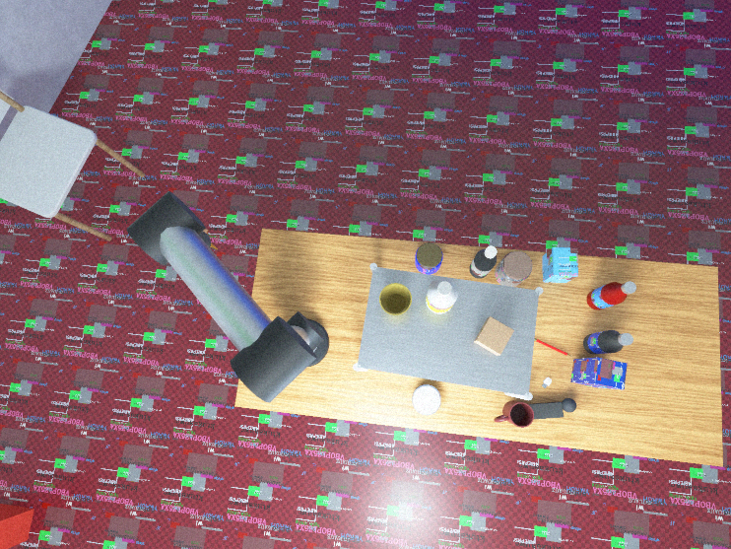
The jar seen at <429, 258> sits 1.47 m from the camera.
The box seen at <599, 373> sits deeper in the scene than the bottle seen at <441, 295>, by 0.18 m.
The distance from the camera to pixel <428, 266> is 1.47 m.
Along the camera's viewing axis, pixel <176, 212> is 1.05 m out.
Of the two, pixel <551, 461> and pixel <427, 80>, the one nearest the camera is pixel <551, 461>.
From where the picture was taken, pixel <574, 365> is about 1.46 m away.
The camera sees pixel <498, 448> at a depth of 2.31 m.
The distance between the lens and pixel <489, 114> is 2.62 m.
